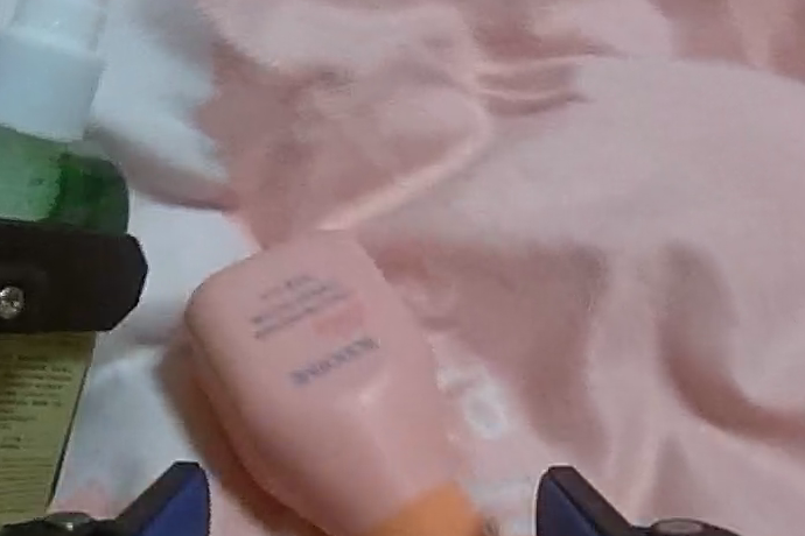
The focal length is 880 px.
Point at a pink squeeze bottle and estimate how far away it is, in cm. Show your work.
Position in the image: (315, 366)
Edge pixels: (254, 477), (436, 384)
Size in the image = sqrt((436 - 254)**2 + (477 - 384)**2) = 204 px
Physical size ~ 4.2 cm
Depth = focal length * physical size / size in the image = 880 * 4.2 / 204 = 18.1 cm
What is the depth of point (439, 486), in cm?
17.3
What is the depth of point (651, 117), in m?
0.232
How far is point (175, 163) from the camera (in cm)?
20.6
